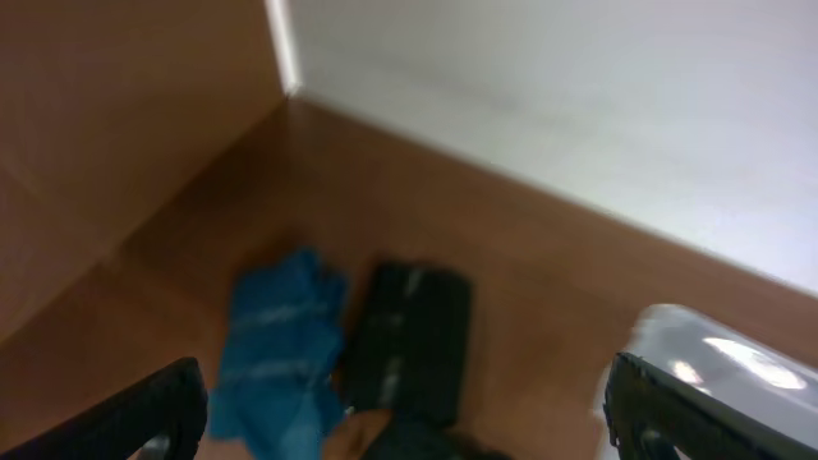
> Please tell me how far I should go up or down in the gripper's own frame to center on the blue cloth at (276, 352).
9.4 inches down
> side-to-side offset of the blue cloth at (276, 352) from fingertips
5.6 inches to the left
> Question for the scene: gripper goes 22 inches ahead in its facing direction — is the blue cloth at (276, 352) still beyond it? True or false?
false
